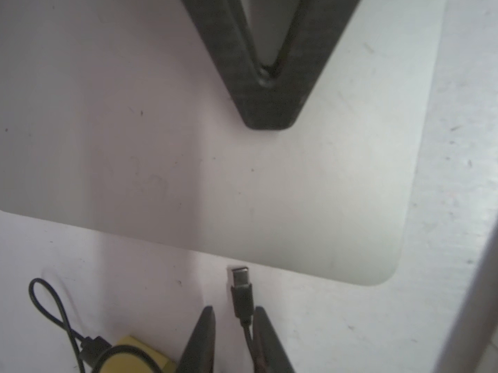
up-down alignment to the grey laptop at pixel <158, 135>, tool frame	Up: 6 cm.
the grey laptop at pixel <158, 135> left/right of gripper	Left.
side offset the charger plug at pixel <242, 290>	Right: 1 cm.
